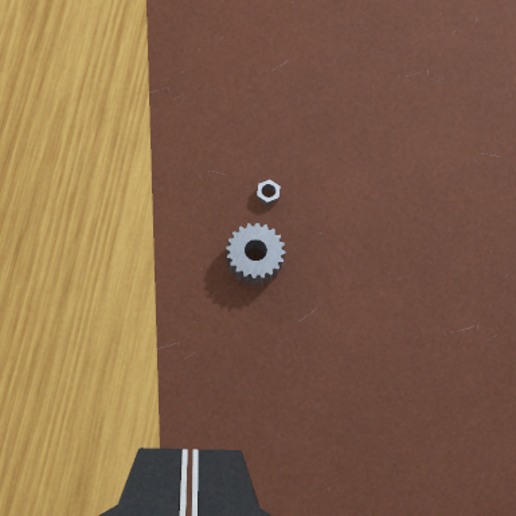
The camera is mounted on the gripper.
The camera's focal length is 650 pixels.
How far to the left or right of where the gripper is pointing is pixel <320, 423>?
Estimate: 6.6 centimetres to the right.
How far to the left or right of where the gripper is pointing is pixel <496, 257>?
Estimate: 17.2 centimetres to the right.
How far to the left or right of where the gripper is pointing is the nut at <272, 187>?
Estimate: 4.5 centimetres to the right.
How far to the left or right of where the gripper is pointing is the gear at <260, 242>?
Estimate: 3.6 centimetres to the right.
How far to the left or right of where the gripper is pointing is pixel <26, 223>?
Estimate: 10.3 centimetres to the left.
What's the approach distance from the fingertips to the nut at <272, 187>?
That'd be 27.9 centimetres.
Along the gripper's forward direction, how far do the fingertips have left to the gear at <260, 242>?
Around 25.0 centimetres forward.
